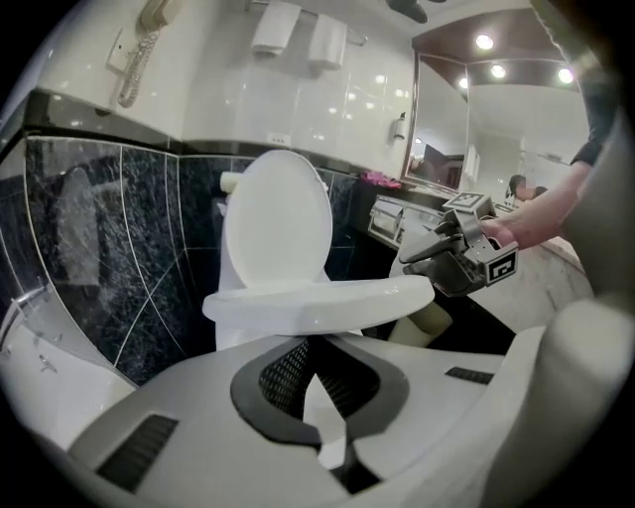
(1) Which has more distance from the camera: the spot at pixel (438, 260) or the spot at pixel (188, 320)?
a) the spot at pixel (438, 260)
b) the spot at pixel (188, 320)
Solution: b)
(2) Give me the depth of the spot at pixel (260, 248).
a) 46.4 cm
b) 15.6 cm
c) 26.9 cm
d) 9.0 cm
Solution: a)
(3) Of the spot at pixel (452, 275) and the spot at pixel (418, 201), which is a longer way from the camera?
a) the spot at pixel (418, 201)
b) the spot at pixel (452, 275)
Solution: a)
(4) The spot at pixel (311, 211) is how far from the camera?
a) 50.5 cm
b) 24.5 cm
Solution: a)
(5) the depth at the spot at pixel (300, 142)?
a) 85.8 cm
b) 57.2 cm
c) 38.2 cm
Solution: b)
